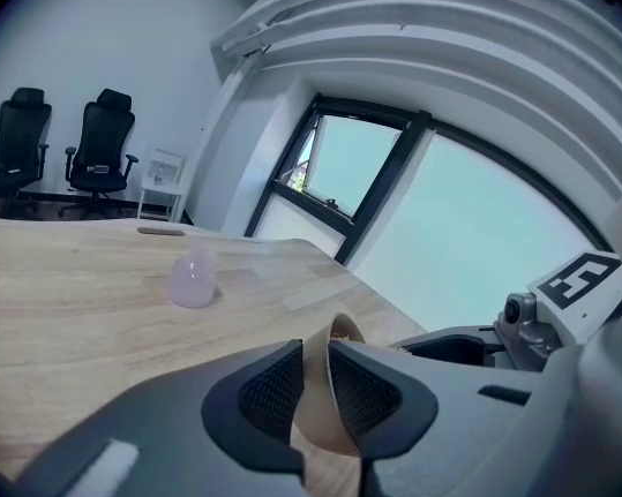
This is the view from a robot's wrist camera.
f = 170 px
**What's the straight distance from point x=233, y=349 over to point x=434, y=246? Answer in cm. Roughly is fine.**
107cm

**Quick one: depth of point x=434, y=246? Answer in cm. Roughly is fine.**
88cm

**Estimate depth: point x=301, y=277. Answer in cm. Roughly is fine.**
52cm

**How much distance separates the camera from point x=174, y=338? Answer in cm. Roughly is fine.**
18cm

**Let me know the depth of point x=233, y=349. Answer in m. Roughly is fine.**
0.21m

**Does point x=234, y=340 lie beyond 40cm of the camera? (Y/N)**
N

